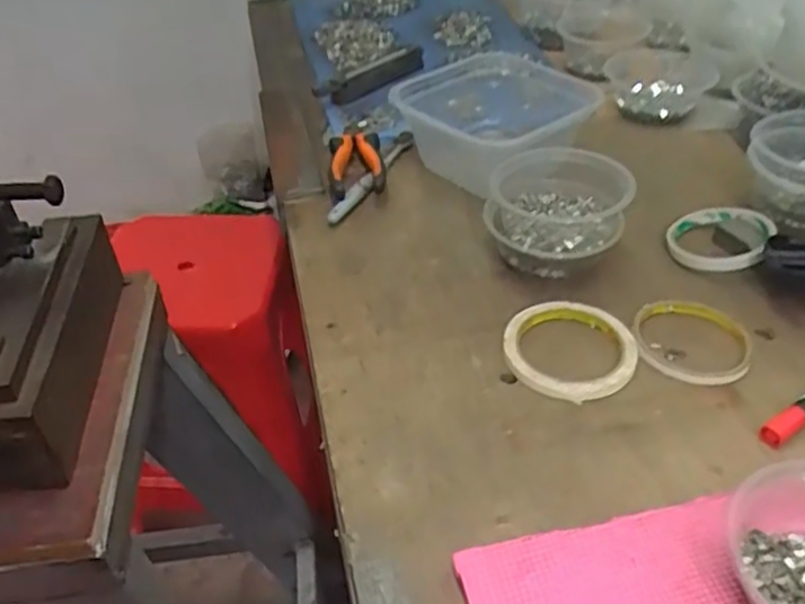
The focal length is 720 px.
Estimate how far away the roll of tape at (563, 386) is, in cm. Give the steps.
Endpoints: (503, 352), (638, 352)
Physical span ≈ 10.3 cm
Apparent span = 638 − 503 = 135 px
Depth = focal length × physical span / apparent span = 720 × 10.3 / 135 = 54.9 cm
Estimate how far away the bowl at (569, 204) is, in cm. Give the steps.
Endpoints: (485, 203), (631, 202)
Physical span ≈ 12.6 cm
Apparent span = √((631 − 485)² + (203 − 202)²) = 146 px
Depth = focal length × physical span / apparent span = 720 × 12.6 / 146 = 62.1 cm
